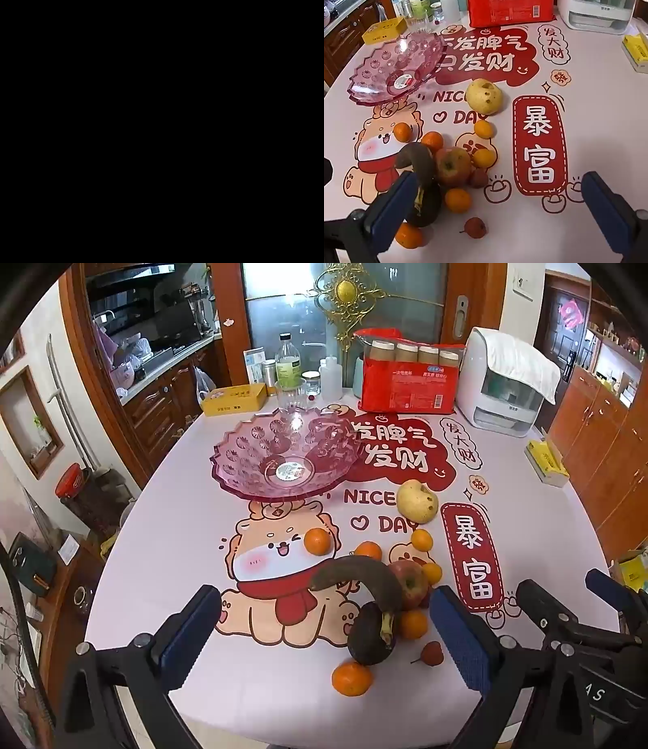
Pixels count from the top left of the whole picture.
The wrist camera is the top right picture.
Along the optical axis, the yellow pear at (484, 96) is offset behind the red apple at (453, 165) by 6.1 centimeters.
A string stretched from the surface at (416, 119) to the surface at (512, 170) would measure 22.9 centimeters.
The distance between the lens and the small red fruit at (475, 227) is 25.6 centimeters.
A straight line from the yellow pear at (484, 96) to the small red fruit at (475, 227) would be 21.7 centimeters long.
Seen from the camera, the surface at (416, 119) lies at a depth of 40.6 centimeters.
